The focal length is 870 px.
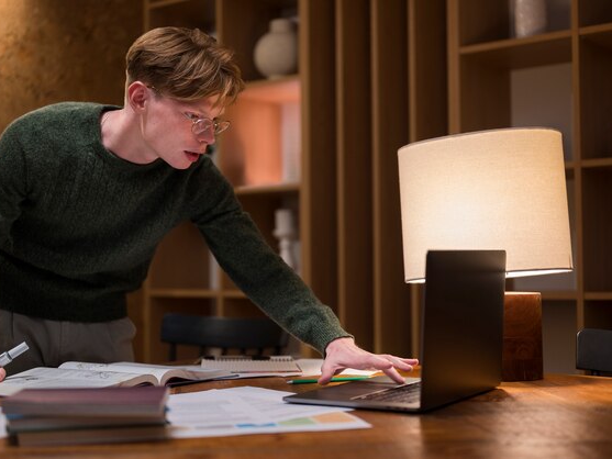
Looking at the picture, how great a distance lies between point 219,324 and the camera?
2.66 metres

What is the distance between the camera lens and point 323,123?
339 cm

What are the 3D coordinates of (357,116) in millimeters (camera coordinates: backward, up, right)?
(-3346, 430, 197)

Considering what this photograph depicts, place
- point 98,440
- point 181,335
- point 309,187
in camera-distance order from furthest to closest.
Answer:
point 309,187, point 181,335, point 98,440

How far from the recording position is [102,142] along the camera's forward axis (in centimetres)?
188

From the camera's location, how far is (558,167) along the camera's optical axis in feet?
5.54

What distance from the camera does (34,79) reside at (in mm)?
3500

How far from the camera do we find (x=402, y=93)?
333 cm

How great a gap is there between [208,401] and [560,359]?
85.1 inches

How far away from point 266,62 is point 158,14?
0.64 meters

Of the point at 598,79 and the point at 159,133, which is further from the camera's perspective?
the point at 598,79

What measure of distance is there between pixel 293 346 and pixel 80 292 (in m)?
1.93

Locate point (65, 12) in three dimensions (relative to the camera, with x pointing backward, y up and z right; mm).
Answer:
(-3634, 904, -1003)

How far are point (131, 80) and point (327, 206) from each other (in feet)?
5.51

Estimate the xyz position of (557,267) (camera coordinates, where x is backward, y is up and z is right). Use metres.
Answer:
(-1.66, -0.07, 0.47)

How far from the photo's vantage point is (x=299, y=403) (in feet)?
4.38

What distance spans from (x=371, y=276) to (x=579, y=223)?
0.90 metres

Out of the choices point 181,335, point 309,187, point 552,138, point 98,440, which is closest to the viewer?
point 98,440

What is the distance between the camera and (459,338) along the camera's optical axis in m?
1.38

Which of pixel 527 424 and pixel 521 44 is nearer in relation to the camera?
pixel 527 424

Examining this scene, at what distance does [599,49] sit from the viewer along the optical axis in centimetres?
298

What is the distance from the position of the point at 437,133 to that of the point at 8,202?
1869mm
